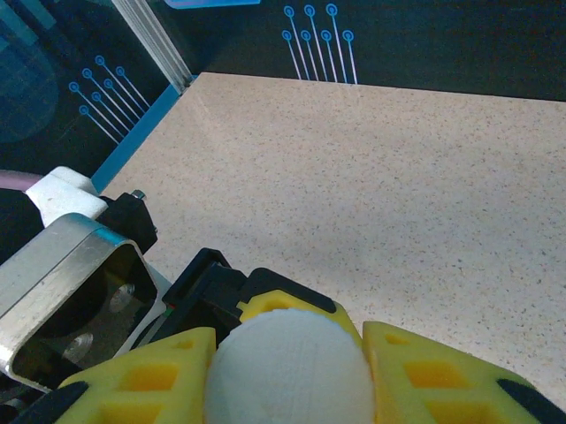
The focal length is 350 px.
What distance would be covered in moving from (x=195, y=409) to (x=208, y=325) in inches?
3.31

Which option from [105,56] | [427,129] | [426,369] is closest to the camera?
[426,369]

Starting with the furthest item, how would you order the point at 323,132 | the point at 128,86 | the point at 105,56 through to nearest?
the point at 128,86 > the point at 105,56 > the point at 323,132

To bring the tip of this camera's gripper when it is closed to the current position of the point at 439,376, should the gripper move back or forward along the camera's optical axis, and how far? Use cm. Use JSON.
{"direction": "back", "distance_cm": 2.2}

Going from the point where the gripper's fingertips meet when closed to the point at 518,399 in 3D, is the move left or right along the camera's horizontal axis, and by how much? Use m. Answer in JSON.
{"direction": "right", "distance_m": 0.038}

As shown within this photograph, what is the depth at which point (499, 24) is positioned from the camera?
1.307 feet

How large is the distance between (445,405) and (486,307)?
33.8 cm

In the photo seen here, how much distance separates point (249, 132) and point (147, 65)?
327 millimetres

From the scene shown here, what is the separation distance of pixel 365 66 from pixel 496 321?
40.2 centimetres

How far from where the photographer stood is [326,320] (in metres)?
0.089

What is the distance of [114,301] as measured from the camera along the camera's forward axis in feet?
0.343

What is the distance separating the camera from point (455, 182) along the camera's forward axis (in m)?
0.422

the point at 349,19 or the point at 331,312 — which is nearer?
the point at 331,312

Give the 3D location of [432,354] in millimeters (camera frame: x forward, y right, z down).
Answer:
(72, 31, 29)

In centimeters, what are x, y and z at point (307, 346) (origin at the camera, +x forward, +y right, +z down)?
(8.4, 0.6, 3.2)

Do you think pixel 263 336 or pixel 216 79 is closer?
pixel 263 336

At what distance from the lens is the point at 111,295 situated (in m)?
0.102

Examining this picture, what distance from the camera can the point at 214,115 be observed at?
26.01 inches

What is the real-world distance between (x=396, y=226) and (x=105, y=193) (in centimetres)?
52.2

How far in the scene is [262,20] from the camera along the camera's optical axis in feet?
1.858

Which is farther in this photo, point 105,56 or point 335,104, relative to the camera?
point 105,56

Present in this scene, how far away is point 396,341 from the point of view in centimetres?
8.0

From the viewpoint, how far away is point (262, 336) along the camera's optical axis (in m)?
0.086

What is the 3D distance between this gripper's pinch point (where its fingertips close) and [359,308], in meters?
0.305

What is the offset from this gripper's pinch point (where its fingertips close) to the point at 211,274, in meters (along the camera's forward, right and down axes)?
(0.064, -0.034, -0.008)

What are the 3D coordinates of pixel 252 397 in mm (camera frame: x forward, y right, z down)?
(78, -7, 41)

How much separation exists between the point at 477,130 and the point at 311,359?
46.7 cm
